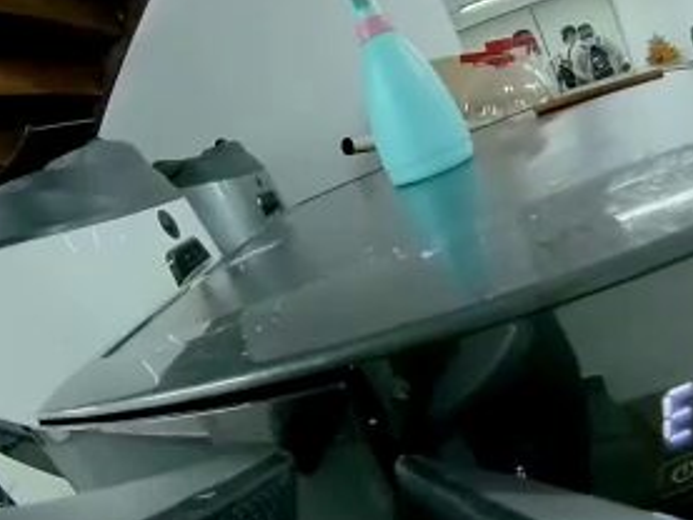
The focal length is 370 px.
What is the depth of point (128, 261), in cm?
45.4
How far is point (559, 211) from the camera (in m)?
0.118
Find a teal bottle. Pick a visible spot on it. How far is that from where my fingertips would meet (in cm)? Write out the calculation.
Where the fingertips would meet: pixel (329, 438), depth: about 10.7 cm
Teal bottle: pixel (416, 126), depth: about 30.6 cm
Forward = object depth - fingertip depth = 30.6 - 10.7 = 19.9 cm
Right of the fingertips: about 6.1 cm
Down from the fingertips: about -16.9 cm
Distance = sqrt(forward^2 + right^2 + down^2) = sqrt(19.9^2 + 6.1^2 + (-16.9)^2) = 26.8 cm
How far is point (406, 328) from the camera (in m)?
0.099
